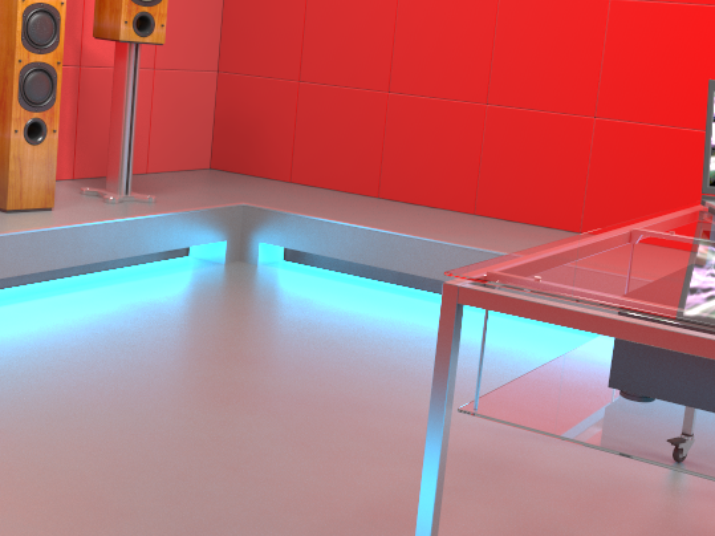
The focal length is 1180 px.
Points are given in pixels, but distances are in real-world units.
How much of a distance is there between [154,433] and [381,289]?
199cm

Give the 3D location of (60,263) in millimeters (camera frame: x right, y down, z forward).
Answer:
(-1036, -16, 4081)

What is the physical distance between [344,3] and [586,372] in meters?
3.84

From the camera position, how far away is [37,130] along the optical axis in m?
4.25

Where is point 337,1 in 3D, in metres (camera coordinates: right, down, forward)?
(-0.09, -1.27, 5.54)

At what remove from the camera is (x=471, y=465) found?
2.88m

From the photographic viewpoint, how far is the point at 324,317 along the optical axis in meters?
4.19

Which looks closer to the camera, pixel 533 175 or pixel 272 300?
pixel 272 300

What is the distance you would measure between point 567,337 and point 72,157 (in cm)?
232

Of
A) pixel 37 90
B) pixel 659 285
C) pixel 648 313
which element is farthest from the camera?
pixel 37 90

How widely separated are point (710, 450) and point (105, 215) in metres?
3.10

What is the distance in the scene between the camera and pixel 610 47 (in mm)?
4911

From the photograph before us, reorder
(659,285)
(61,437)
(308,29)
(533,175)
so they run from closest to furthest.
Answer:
(659,285) < (61,437) < (533,175) < (308,29)

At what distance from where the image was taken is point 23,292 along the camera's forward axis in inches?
162

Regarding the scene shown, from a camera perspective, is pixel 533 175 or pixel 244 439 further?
pixel 533 175

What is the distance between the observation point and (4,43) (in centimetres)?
412

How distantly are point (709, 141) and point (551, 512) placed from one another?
0.90 meters

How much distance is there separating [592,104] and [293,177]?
156 cm

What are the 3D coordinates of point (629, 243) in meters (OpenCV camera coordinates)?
(0.47, -0.04, 2.03)

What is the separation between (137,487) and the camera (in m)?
2.54

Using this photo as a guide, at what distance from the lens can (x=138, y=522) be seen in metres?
2.37

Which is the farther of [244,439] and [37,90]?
[37,90]

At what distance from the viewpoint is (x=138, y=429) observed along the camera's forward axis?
289 cm
